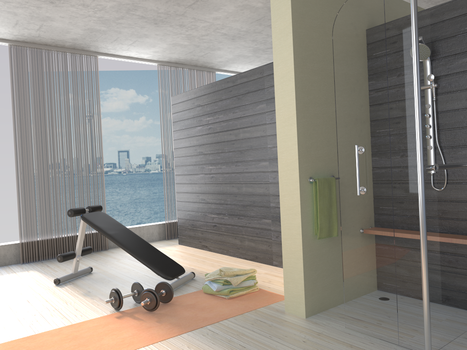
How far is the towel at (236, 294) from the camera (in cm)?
350.3
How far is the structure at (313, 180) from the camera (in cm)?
291.0
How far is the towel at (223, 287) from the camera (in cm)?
352.1
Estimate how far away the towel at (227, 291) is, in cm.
349.7
